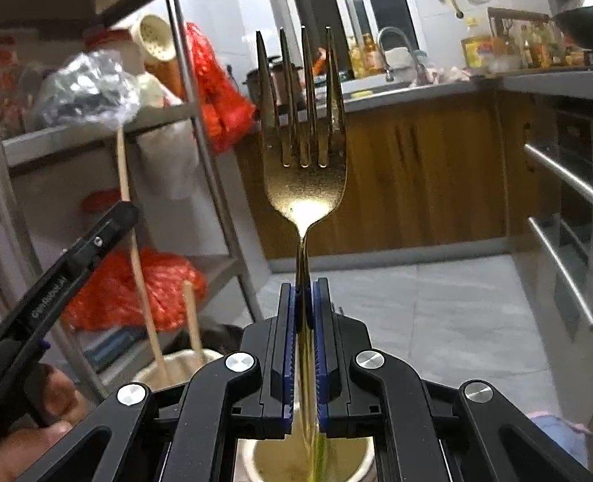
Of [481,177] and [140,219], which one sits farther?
[481,177]

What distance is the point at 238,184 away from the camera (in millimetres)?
1678

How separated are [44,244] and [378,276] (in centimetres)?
132.8

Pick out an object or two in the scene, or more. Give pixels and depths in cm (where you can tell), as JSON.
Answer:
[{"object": "gold fork", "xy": [303, 150], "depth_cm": 13.5}, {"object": "tabletop", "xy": [591, 87], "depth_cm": 34.3}, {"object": "white ceramic holder", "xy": [306, 474]}]

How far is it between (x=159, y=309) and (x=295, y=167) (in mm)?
626

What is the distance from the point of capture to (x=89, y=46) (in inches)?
26.69

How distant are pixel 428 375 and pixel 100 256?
1.016 m

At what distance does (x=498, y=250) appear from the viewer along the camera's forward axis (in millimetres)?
1397

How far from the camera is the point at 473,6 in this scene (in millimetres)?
1382

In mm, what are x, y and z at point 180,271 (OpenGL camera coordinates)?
(-262, -73, -762)

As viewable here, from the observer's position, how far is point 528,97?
733mm

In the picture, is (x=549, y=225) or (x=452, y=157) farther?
(x=452, y=157)

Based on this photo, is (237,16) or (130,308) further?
(237,16)

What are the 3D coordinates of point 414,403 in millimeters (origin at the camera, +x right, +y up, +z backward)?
(25, -35, -67)

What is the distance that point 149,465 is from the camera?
0.062m

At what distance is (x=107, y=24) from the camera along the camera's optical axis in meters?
0.829

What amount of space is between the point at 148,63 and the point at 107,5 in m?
0.358

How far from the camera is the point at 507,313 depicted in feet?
3.506
